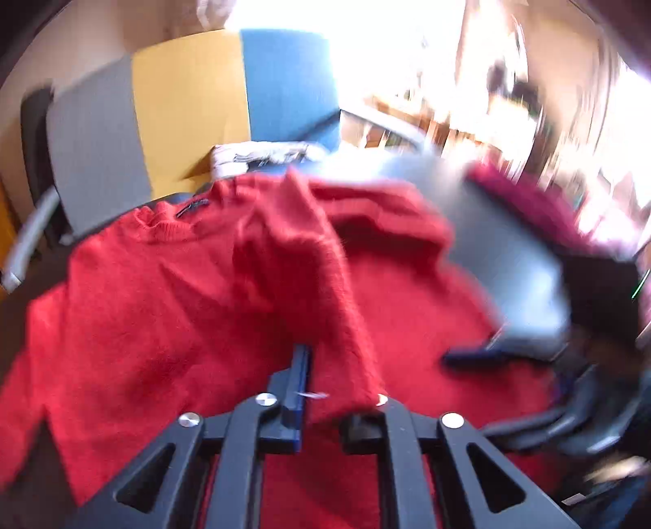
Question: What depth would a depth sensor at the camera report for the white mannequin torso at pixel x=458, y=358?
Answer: No white mannequin torso visible

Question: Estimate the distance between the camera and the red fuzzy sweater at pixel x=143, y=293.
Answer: 19.2cm

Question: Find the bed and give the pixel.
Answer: Not in this picture

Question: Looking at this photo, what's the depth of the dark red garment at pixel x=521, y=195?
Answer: 36.4cm

